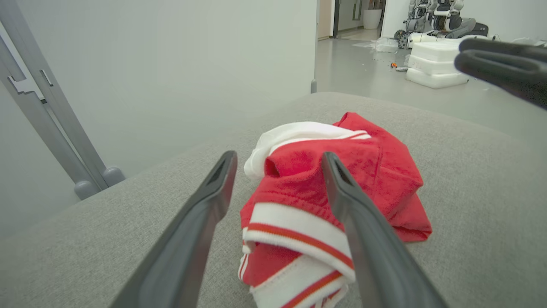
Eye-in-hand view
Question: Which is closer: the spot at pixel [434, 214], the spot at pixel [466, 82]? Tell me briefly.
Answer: The spot at pixel [434, 214] is closer.

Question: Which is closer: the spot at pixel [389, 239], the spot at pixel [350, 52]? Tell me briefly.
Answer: The spot at pixel [389, 239] is closer.

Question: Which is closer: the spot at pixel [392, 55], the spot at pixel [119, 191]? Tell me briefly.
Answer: The spot at pixel [119, 191] is closer.

